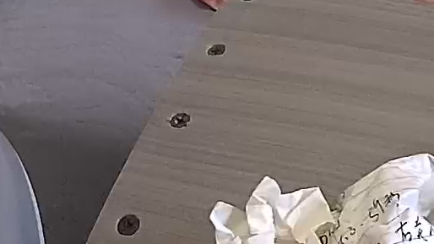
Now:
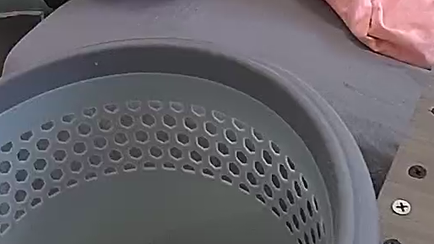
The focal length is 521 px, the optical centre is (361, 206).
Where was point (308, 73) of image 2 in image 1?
[140, 47]
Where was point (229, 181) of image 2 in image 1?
out of view
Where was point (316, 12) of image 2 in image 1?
out of view
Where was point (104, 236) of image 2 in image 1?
out of view
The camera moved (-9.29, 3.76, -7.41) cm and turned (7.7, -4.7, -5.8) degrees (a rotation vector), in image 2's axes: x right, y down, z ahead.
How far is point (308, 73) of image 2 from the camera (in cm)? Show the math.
In image 1: (140, 47)
Lens distortion: too large to triangulate
Depth ~ 51.8 cm
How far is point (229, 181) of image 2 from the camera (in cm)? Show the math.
In image 1: out of view, so can't triangulate
Depth ~ 30.8 cm
